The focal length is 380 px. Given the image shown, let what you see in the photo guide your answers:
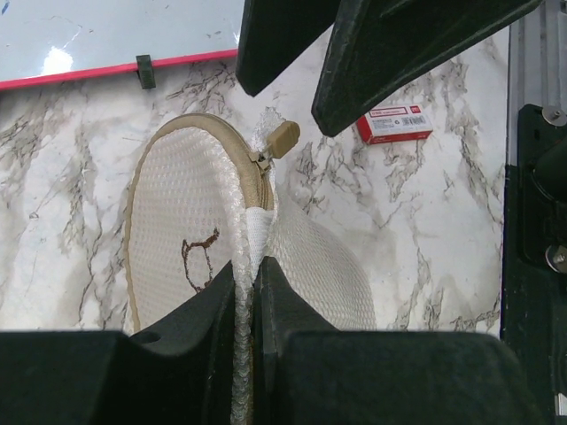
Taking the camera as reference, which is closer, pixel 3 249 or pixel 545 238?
pixel 3 249

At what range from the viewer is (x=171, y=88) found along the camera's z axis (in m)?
0.398

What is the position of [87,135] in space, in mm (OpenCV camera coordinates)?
(-188, -74, 360)

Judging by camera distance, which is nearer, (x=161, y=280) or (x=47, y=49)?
(x=161, y=280)

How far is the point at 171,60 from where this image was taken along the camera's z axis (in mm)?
375

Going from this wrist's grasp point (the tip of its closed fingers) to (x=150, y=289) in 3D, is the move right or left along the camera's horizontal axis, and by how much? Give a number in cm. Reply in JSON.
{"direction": "left", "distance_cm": 5.8}

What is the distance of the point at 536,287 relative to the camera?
0.361 metres

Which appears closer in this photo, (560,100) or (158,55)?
(158,55)

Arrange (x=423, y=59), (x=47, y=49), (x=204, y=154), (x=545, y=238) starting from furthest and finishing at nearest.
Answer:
(x=545, y=238)
(x=47, y=49)
(x=204, y=154)
(x=423, y=59)

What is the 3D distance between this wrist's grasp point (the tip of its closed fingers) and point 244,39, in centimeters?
9.1

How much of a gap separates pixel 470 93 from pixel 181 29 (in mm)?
334

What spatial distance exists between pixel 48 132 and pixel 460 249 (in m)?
0.406

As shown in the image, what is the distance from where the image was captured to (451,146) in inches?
16.50

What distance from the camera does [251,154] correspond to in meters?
0.137

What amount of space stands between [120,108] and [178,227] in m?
0.258

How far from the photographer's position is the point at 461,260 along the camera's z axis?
0.362 m

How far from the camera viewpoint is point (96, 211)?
33.0 centimetres

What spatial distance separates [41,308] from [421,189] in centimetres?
35.6

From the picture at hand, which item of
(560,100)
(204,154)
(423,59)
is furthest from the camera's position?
(560,100)

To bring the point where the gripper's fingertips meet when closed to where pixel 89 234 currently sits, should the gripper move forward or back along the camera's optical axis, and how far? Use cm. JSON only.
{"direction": "forward", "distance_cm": 17.2}

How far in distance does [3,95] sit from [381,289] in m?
0.405

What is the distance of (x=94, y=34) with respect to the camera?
35.3 cm

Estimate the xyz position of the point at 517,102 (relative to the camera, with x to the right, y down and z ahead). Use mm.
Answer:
(277, -130, 463)

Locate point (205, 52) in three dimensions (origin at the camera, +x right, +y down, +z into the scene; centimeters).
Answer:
(-7.8, -16.1, 38.4)

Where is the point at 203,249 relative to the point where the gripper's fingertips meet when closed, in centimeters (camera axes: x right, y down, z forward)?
(-2.0, -0.5, 0.9)

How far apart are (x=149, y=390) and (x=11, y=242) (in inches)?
13.57

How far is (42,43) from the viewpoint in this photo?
34.0 cm
